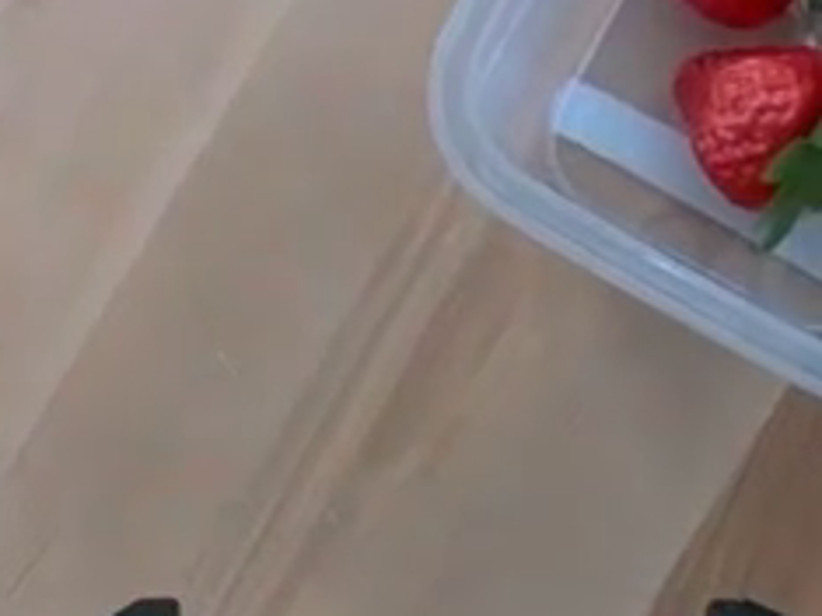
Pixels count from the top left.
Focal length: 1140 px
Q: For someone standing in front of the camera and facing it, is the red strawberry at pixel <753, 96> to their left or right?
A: left
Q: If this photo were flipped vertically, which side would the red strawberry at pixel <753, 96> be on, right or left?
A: right
